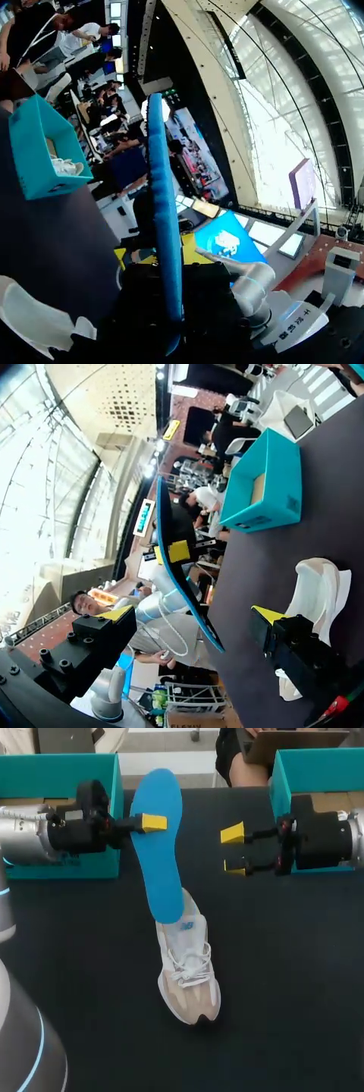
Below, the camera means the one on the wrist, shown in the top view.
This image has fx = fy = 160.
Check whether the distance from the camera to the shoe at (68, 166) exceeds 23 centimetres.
yep
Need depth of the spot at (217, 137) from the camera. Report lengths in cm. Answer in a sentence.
I'd say 584 centimetres.
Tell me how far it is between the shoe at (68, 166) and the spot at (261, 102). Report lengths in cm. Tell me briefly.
Straight line: 536 centimetres.
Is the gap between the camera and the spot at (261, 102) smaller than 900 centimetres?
yep
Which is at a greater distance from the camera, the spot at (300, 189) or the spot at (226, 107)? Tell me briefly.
Probably the spot at (226, 107).
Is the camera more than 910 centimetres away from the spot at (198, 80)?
nope
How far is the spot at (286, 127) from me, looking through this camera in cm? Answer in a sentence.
That's 385 centimetres.
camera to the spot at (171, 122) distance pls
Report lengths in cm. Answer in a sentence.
It's about 615 centimetres away.
